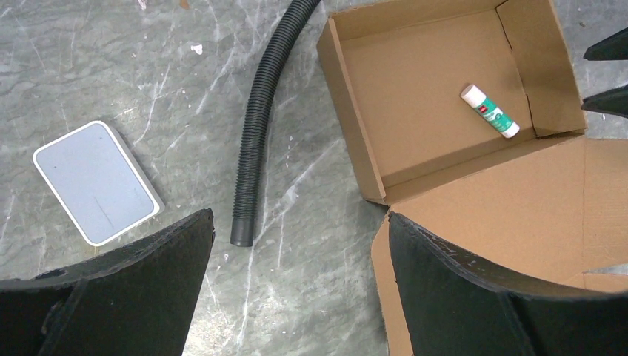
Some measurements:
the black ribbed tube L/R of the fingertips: left
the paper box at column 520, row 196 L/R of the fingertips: right
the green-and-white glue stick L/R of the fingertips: right
